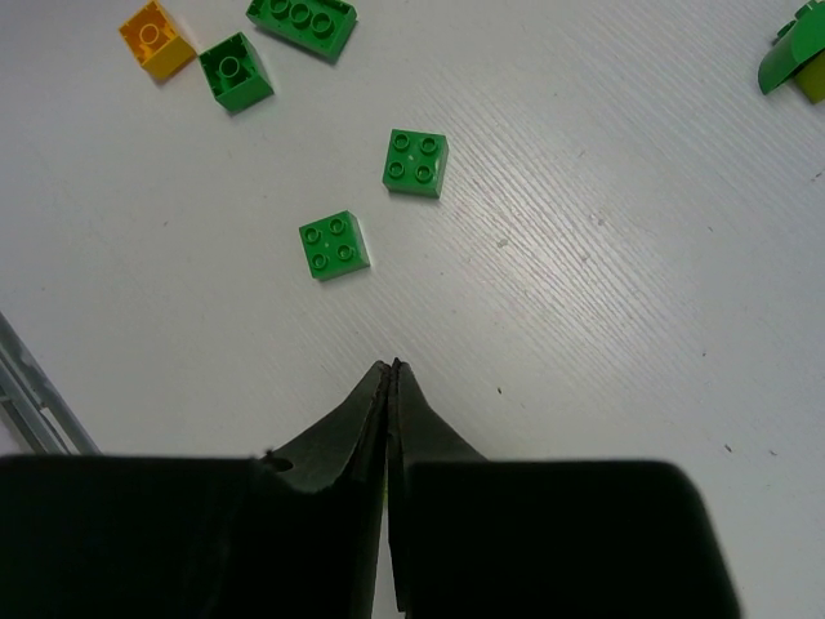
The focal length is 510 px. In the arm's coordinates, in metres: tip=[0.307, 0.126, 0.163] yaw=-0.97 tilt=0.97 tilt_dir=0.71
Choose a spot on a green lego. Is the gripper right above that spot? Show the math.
Green lego: pixel (417, 155)
Where the gripper would land: (441, 365)
Offset right in the picture ≈ -0.012 m
Offset up in the picture ≈ 0.119 m
Picture right, in the arm's axes = (cos(yaw), sin(yaw)) = (cos(-0.97), sin(-0.97)) = (0.565, -0.825)
Picture up, in the arm's axes = (-sin(yaw), cos(yaw)) = (0.825, 0.565)
Move = offset right * picture right + offset up * picture up = -0.012 * (0.565, -0.825) + 0.119 * (0.825, 0.565) = (0.091, 0.077) m
Target = tip + move = (0.307, 0.126) + (0.091, 0.077) = (0.398, 0.203) m
Distance to move = sqrt(0.091^2 + 0.077^2) = 0.119 m
Lined up (within 0.02 m)? 0.119 >= 0.02, so no
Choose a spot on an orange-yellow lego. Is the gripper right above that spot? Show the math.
Orange-yellow lego: pixel (152, 39)
Where the gripper would land: (441, 365)
Offset right in the picture ≈ -0.186 m
Offset up in the picture ≈ 0.209 m
Picture right, in the arm's axes = (cos(yaw), sin(yaw)) = (cos(-0.97), sin(-0.97)) = (0.565, -0.825)
Picture up, in the arm's axes = (-sin(yaw), cos(yaw)) = (0.825, 0.565)
Move = offset right * picture right + offset up * picture up = -0.186 * (0.565, -0.825) + 0.209 * (0.825, 0.565) = (0.067, 0.272) m
Target = tip + move = (0.307, 0.126) + (0.067, 0.272) = (0.374, 0.398) m
Distance to move = sqrt(0.067^2 + 0.272^2) = 0.280 m
Lined up (within 0.02 m)? 0.280 >= 0.02, so no
